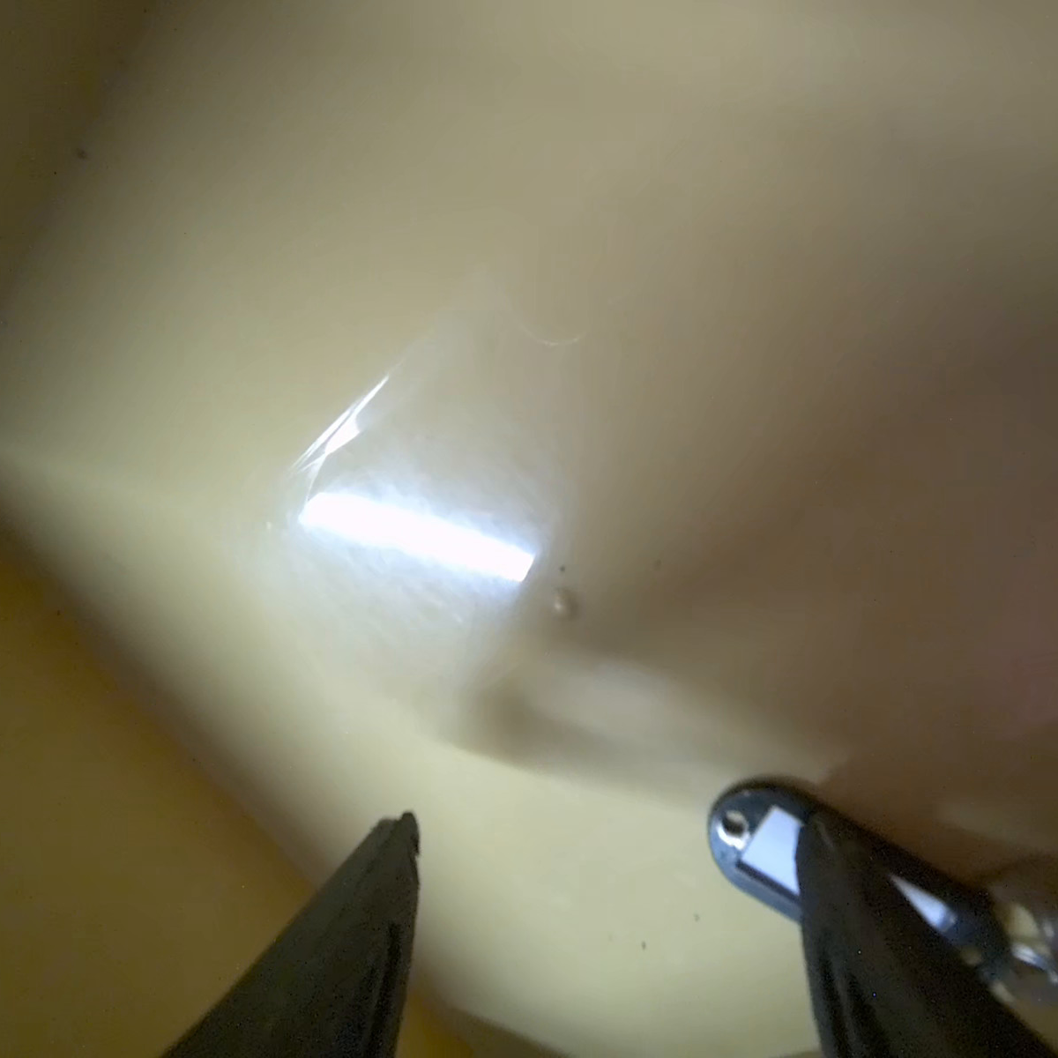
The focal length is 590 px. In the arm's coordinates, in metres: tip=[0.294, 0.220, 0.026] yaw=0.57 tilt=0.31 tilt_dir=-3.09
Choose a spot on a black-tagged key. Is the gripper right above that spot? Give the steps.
Black-tagged key: at (756, 849)
Spot straight below the gripper: (621, 793)
Error right in the image ~ 0.024 m
Error up in the image ~ -0.003 m
Image right, in the arm's axes = (cos(yaw), sin(yaw)) = (cos(0.57), sin(0.57)) = (0.842, 0.540)
Image up, in the arm's axes = (-sin(yaw), cos(yaw)) = (-0.540, 0.842)
Move = error right * image right + error up * image up = 0.024 * (0.842, 0.540) + (-0.003) * (-0.540, 0.842) = (0.022, 0.010) m
Goal = tip + move = (0.294, 0.220) + (0.022, 0.010) = (0.316, 0.230) m
Length of the move = sqrt(0.022**2 + 0.010**2) = 0.024 m
Lined up (within 0.02 m)? 0.024 >= 0.02, so no
